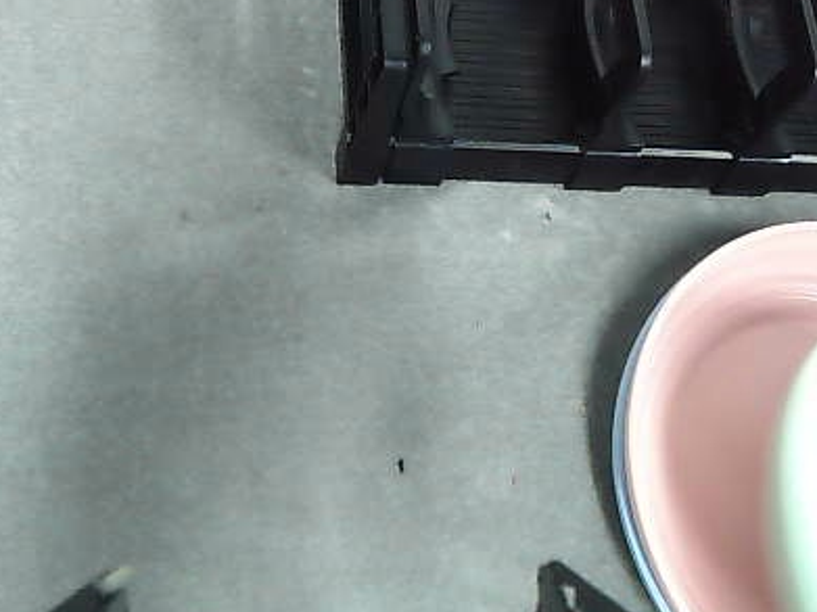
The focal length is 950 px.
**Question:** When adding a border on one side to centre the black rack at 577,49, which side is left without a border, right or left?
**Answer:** Left

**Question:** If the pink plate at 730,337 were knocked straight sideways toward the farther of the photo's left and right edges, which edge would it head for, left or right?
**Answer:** Left

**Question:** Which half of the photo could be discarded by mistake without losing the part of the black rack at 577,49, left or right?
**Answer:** Left

